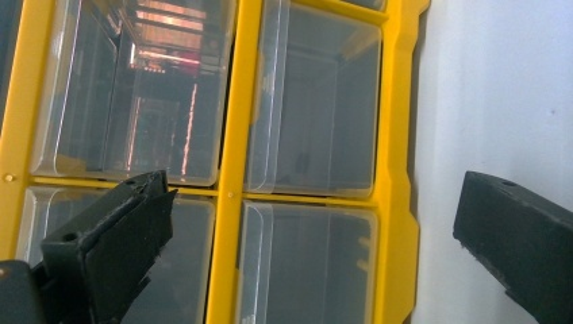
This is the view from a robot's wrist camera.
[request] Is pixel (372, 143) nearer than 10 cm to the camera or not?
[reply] No.
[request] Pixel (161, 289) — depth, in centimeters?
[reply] 14.7 cm.
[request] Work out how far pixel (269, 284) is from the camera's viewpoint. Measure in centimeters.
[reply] 15.1 cm.
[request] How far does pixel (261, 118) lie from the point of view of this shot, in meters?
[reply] 0.154 m.
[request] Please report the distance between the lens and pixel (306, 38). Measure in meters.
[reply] 0.174 m.
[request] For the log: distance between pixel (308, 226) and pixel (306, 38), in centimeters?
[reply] 11.0 cm.
